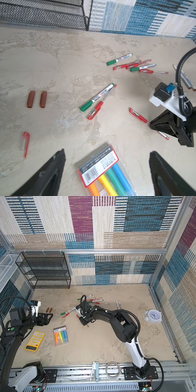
Question: How much lateral travel brings the tool tip in line with the green cap at <87, 106>?
Answer: left 2.1 inches

Question: How far away from the viewer does the green cap at <87, 106> sit?
Answer: 12.4 inches

Question: Hey, is the red-capped pen at <138, 116> within 5 inches of your fingertips right now?
Answer: no

